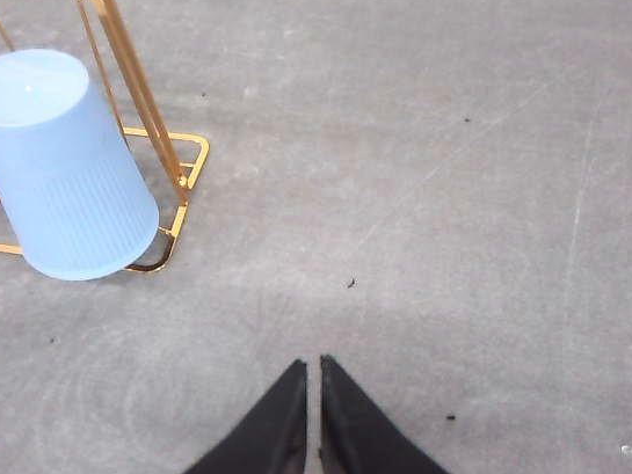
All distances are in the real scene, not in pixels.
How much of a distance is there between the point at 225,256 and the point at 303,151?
0.113 metres

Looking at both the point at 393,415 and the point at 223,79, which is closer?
the point at 393,415

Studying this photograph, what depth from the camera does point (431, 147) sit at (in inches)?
16.48

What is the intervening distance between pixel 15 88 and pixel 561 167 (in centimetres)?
36.2

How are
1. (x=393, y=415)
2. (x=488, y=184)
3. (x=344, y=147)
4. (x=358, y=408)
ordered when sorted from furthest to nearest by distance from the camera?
(x=344, y=147)
(x=488, y=184)
(x=393, y=415)
(x=358, y=408)

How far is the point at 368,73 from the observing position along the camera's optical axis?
47.3 cm

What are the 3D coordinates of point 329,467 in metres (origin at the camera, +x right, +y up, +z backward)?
(0.003, -0.044, -0.100)

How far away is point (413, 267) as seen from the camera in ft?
1.167

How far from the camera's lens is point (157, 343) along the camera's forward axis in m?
0.328

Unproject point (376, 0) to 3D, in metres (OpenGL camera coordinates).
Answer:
(0.060, 0.237, -0.536)

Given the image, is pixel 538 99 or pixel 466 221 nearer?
pixel 466 221

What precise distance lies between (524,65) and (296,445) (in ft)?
1.525

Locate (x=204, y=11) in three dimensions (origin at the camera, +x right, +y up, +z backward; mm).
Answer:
(-111, 226, -533)

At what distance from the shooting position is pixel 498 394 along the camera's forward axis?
304 millimetres

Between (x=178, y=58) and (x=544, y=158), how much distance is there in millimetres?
331

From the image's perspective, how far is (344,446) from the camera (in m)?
0.083

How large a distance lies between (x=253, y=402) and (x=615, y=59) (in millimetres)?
428

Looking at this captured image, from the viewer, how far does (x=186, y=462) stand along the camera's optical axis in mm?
287

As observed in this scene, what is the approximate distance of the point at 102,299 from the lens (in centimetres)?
34.7

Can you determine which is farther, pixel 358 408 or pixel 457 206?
pixel 457 206

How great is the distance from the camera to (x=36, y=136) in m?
0.239

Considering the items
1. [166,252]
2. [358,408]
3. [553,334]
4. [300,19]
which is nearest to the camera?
[358,408]
